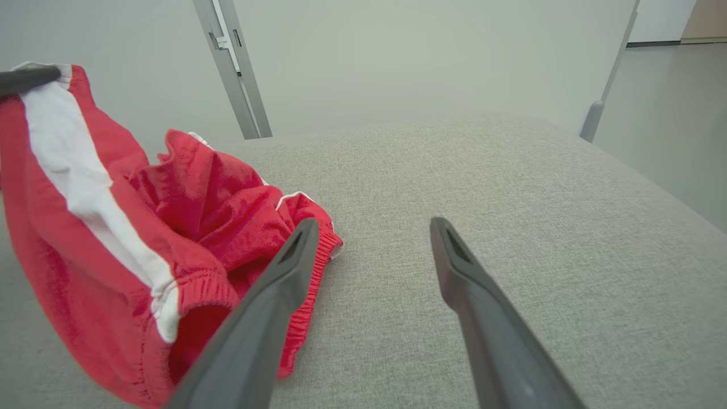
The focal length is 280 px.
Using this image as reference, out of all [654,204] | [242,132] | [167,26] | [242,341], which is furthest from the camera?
[242,132]

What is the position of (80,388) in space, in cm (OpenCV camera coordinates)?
(-17.8, 11.6, 16.6)

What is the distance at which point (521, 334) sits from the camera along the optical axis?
0.204 feet

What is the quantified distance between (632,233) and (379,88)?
0.616 metres

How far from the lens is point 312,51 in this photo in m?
0.656

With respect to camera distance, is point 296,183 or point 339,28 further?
point 339,28

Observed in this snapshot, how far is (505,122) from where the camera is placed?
42.5cm

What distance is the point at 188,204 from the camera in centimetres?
14.7

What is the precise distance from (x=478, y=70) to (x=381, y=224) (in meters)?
0.649

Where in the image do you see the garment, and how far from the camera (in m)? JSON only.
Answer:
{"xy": [113, 216], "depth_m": 0.137}

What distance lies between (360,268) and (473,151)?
8.78 inches

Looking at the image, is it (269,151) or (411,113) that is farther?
(411,113)

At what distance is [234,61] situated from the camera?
0.656 meters

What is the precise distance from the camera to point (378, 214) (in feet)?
0.861

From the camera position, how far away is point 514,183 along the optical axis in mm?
288

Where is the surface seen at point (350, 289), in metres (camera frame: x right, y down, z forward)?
(-0.009, 0.062, 0.204)

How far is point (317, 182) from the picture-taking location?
311mm

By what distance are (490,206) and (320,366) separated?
196 mm
